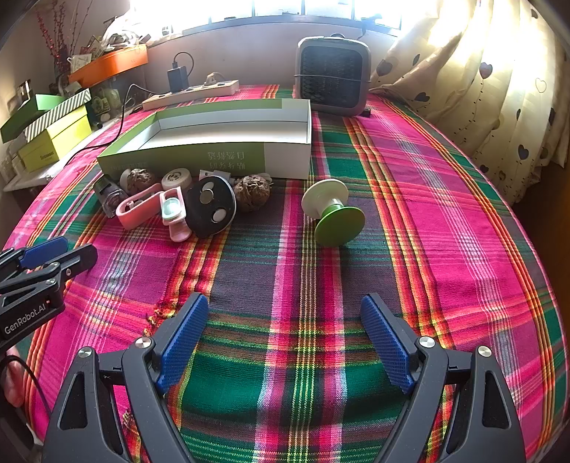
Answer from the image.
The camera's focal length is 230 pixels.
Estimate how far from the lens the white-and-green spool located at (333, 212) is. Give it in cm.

Looks like 12.4 cm.

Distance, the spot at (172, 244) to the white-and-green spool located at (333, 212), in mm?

Just about 111 mm.

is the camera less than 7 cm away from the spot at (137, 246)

No

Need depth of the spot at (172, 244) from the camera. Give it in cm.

14.7 cm, roughly.

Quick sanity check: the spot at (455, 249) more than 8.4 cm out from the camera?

Yes

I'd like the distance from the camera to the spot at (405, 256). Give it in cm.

Its depth is about 14.0 cm.

